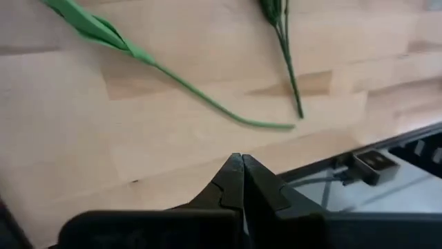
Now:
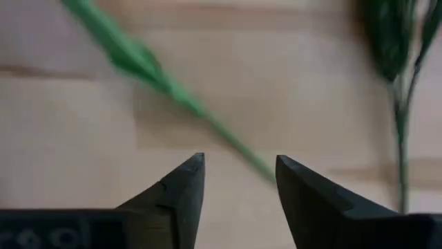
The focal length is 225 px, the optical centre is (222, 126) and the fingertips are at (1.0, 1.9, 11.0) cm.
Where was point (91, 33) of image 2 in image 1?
[53, 12]
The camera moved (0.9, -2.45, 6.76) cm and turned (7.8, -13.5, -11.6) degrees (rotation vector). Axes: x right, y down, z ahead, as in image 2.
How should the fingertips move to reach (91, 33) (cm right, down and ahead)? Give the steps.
In image 1: (53, 12)
Lens distortion: small
Without the rotation = (53, 12) rotated by (-7.8, 13.5, 11.6) degrees = (149, 38)
Shift in x = 149 - 91 = 58 px
Pixels from centre = 149 - 222 = -73 px
Depth = (focal length * move right - pixels from centre * move ahead) / shift = (225 * 0.9 - (-73) * 6.76) / 58 = (202.5 - (-493.48)) / 58 = 695.98 / 58 = 12.0 cm
Right of the camera = (x - centre x) * depth / focal length = (91 - 222) * 12.0 / 225 = -7.0 cm
Down from the camera = (y - centre y) * depth / focal length = (33 - 126) * 12.0 / 225 = -5.0 cm
From the fingertips = (right, down, depth) - fingertips = (-7.0, -5.0, 12.0) - (1.0, 1.9, 11.0) = (-8.0, -6.9, 1.0) cm
Between the fingers? no
